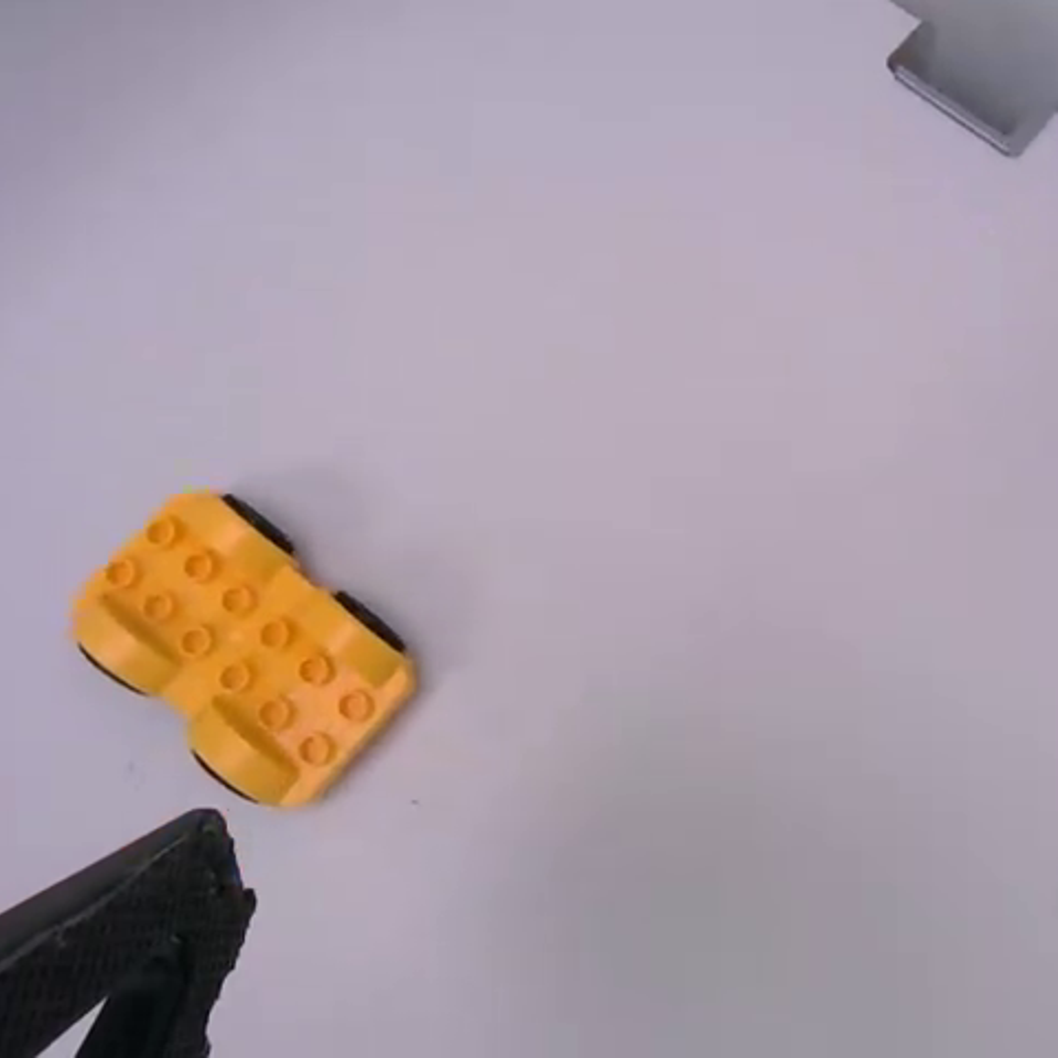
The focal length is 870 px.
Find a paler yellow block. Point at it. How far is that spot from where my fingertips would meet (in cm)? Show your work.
Where the fingertips would meet: pixel (659, 856), depth ≈ 9.5 cm
Paler yellow block: pixel (201, 616), depth ≈ 25.3 cm
Forward = object depth - fingertip depth = 25.3 - 9.5 = 15.8 cm
Right of the fingertips ≈ -13.4 cm
Down from the fingertips ≈ -1.2 cm
Total distance = √(forward² + right² + down²) = √(15.8² + (-13.4)² + (-1.2)²) = 20.8 cm
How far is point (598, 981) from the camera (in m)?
0.252
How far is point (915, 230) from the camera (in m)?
0.322
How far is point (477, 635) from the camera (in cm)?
27.6
